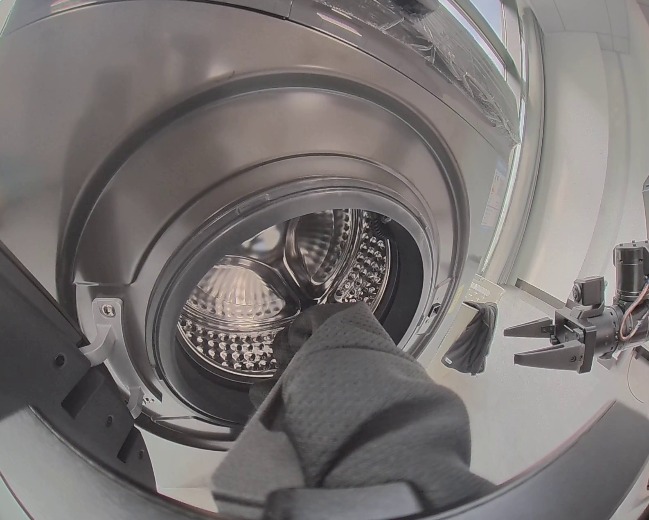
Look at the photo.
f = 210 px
Does the camera see the spot at pixel (151,384) from a shorter distance than the spot at pixel (470,350)? Write 1 for yes and 0 for no. 1
As seen in the photo, which lies farther from the camera: the spot at pixel (499,141) or the spot at pixel (392,219)? spot at pixel (499,141)
please estimate depth for the spot at pixel (419,64)
In centimeters, please. Number only. 12.0
For this image, is the camera closer to the spot at pixel (132,248) or not, when compared with the spot at pixel (468,111)? Write 1 for yes and 0 for no. 1
I'm wondering how far the spot at pixel (468,111) is from the spot at pixel (151,384). In centimeters, please. Number only. 41.2
